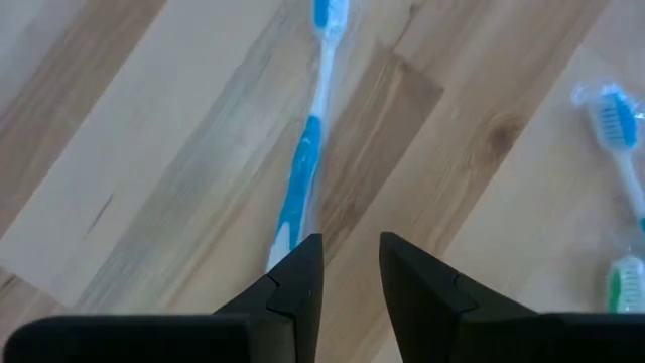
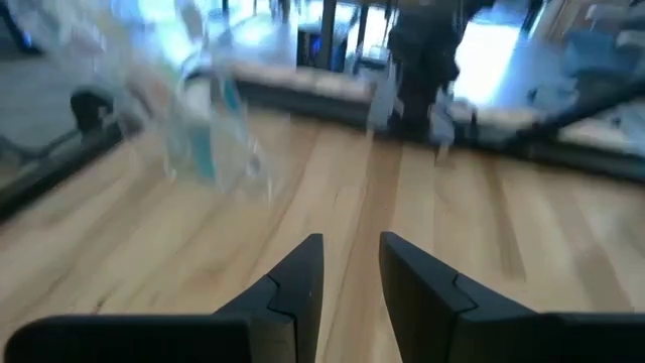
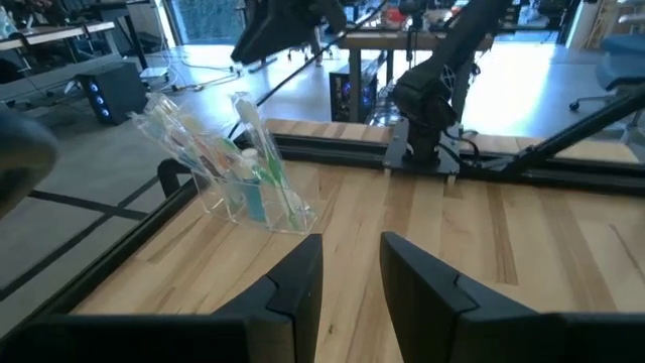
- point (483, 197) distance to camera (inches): 20
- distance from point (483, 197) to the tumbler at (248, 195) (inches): 14
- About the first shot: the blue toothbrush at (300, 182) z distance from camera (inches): 6
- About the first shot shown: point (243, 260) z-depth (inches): 6
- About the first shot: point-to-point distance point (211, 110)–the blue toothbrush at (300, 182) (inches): 2
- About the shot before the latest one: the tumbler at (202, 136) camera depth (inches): 13
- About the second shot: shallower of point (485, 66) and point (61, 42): point (61, 42)
